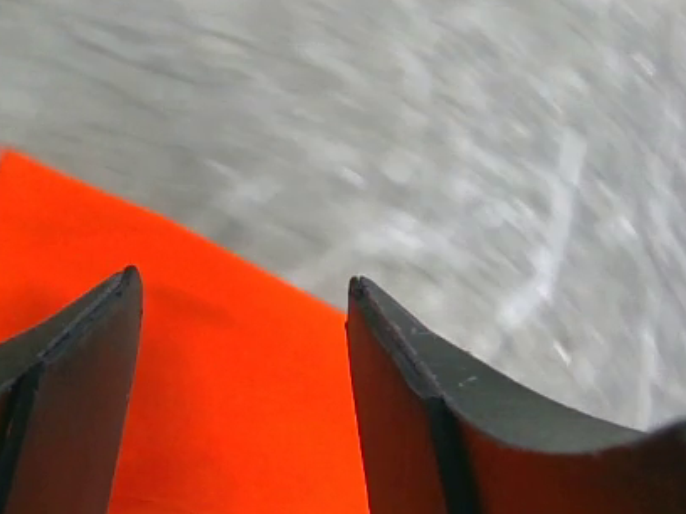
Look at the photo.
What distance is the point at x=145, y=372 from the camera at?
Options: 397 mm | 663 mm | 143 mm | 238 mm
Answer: 238 mm
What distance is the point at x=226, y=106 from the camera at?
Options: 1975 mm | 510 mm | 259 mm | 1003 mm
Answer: 259 mm
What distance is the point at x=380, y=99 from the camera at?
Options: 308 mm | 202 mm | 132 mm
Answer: 308 mm
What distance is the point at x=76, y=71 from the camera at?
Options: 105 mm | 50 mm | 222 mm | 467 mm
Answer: 222 mm
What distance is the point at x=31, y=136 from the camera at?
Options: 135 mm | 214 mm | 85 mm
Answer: 214 mm
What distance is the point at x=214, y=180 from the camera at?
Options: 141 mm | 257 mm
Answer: 257 mm
